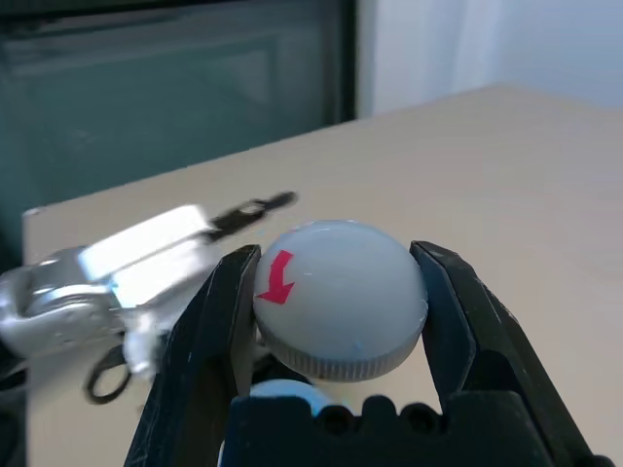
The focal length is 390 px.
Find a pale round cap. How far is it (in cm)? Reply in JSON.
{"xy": [343, 303], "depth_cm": 10.7}
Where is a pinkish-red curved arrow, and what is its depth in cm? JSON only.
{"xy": [277, 278], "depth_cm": 11.3}
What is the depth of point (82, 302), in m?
0.202
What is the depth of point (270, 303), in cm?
10.9
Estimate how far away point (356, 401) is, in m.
0.336
